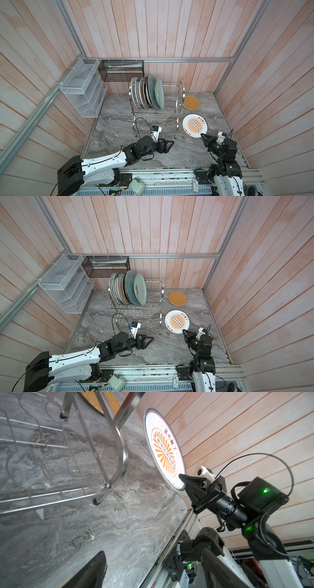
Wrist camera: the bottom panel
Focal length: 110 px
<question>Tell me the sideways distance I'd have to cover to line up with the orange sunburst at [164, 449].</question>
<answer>2.7 centimeters to the right</answer>
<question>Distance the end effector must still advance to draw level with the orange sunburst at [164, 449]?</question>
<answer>21.2 centimeters</answer>
